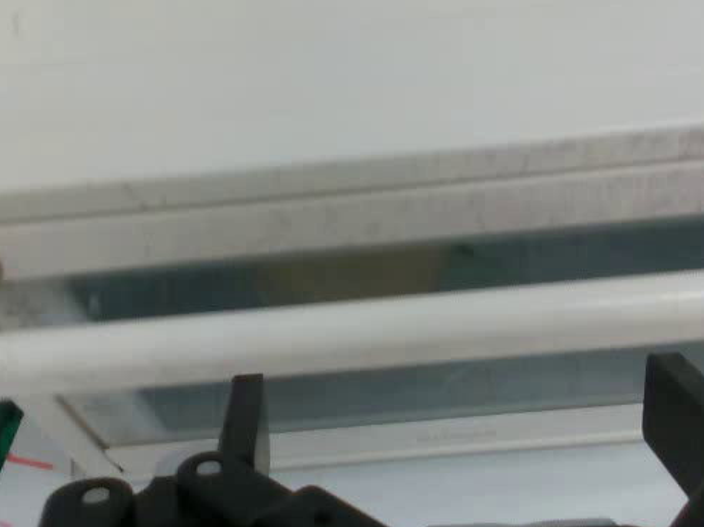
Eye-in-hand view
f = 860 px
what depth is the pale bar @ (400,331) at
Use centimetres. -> 26.3 centimetres
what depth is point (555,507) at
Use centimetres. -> 52.5 centimetres
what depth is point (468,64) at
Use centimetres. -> 28.4 centimetres
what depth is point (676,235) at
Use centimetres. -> 33.3 centimetres
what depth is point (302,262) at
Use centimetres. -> 32.3 centimetres
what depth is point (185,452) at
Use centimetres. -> 48.3 centimetres
